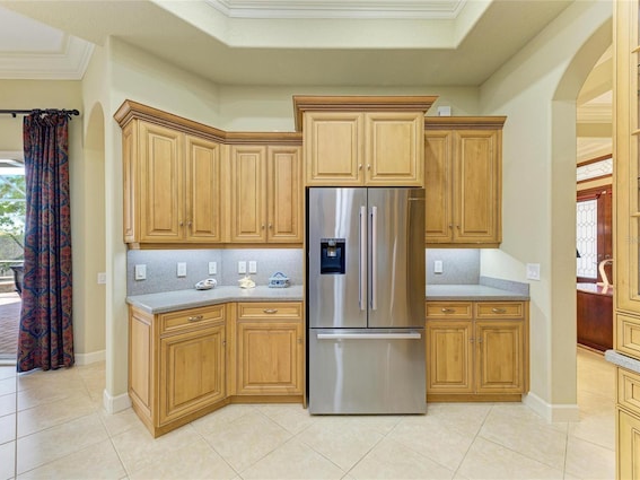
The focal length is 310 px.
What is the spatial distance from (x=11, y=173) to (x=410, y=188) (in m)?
4.43

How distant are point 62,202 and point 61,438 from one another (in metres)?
2.31

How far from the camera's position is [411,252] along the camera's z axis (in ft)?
8.19

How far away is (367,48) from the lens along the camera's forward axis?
9.08 ft

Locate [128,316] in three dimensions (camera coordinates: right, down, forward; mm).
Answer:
(-1628, 651, 2508)

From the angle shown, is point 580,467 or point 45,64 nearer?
point 580,467

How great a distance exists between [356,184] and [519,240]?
1.55 meters

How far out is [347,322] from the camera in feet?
8.13

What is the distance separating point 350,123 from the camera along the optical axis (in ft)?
8.38

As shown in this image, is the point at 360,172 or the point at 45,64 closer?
the point at 360,172

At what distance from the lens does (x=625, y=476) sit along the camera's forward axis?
1442mm

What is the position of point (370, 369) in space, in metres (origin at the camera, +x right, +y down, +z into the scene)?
(0.40, 1.05, 2.49)

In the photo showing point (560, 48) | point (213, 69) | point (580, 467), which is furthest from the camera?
point (213, 69)

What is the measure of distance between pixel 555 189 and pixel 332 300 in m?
1.96

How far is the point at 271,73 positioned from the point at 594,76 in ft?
10.9

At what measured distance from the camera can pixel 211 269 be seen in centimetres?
311

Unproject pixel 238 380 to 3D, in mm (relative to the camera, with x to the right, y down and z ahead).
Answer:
(-696, 1190, 2566)

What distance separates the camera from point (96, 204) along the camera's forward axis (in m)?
3.37

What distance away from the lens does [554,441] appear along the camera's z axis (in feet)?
7.30

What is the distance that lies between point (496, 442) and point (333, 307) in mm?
1438

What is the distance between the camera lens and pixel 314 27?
2713 mm

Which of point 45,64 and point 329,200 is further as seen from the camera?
point 45,64

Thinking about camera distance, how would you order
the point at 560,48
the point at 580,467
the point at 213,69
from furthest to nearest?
the point at 213,69, the point at 560,48, the point at 580,467
